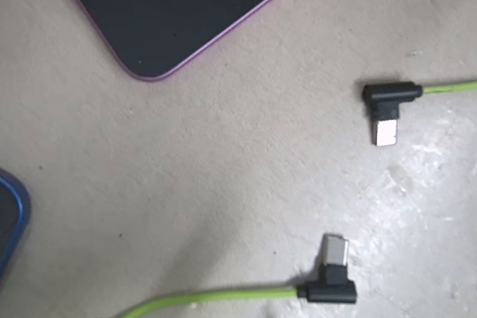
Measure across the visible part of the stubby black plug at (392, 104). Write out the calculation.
True size ≈ 1.9 cm
Endpoints: (391, 83), (396, 138)
Size in the image = √((396 - 391)² + (138 - 83)²) = 55 px
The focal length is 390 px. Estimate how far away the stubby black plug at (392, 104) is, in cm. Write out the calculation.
Distance = focal length · true size / size in the image = 390 · 1.9 / 55 = 13.5 cm
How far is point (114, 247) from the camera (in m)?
0.128
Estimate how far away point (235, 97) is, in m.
0.131
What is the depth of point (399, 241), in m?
0.138
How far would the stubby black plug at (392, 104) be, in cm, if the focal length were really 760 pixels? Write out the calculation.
Distance = focal length · true size / size in the image = 760 · 1.9 / 55 = 26.3 cm
